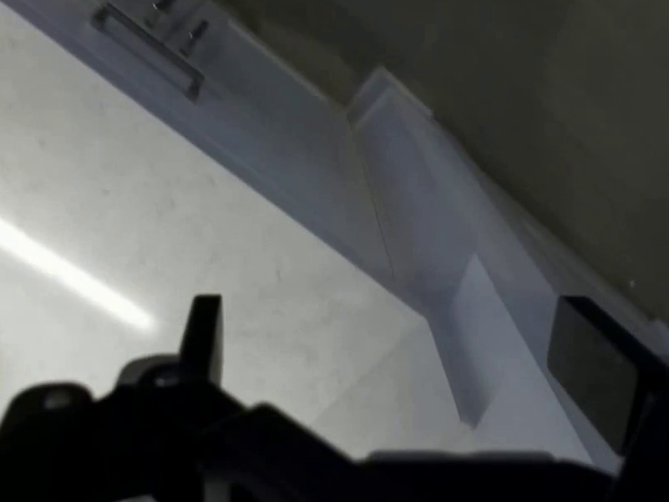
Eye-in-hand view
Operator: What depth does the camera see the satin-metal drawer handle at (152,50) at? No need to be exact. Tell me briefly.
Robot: Approximately 29 inches.
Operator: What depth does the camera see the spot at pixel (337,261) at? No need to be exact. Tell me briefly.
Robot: Approximately 26 inches.
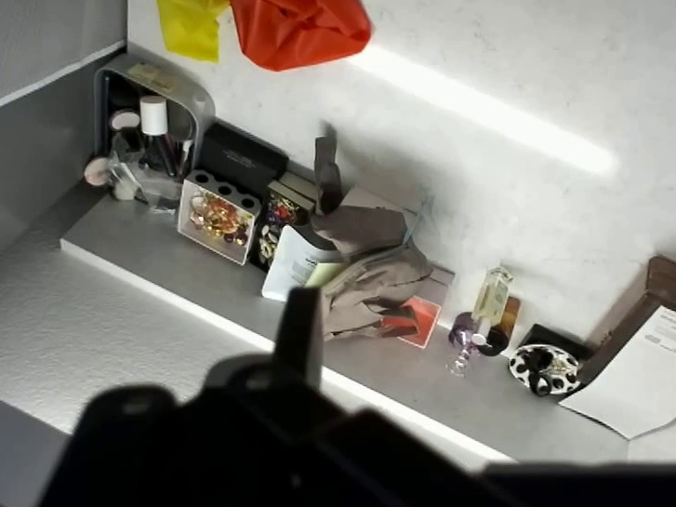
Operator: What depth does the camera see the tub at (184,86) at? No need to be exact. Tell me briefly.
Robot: Approximately 35 inches.
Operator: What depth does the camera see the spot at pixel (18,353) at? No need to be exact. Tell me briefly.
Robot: Approximately 34 inches.
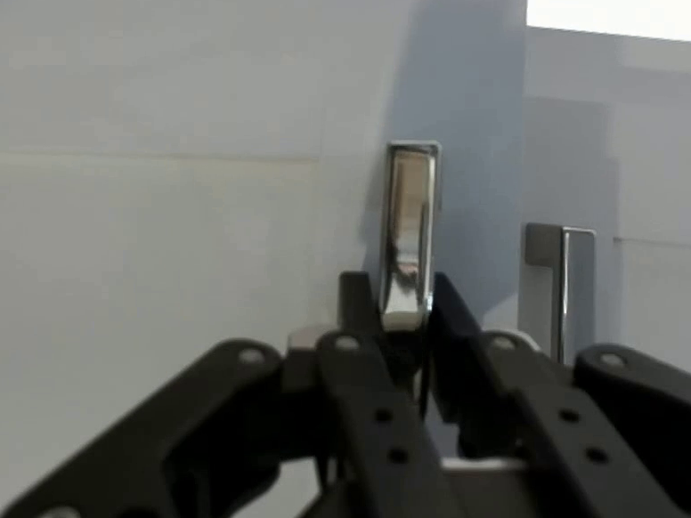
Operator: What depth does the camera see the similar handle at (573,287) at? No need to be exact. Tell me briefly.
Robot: Approximately 10 inches.
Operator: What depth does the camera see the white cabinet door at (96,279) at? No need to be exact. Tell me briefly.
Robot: Approximately 10 inches.
